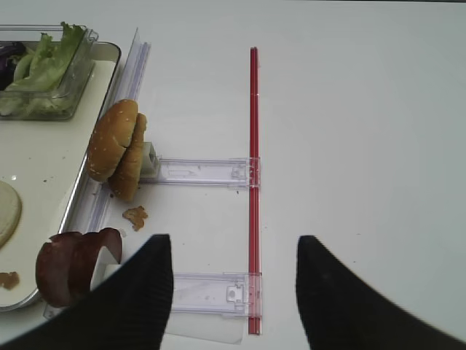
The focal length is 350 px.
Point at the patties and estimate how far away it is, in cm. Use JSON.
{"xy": [135, 216], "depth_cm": 37.0}
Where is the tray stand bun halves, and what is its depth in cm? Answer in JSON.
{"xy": [116, 150], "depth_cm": 31.7}
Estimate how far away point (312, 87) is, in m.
0.484
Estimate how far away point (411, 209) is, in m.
0.376
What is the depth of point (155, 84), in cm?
48.6
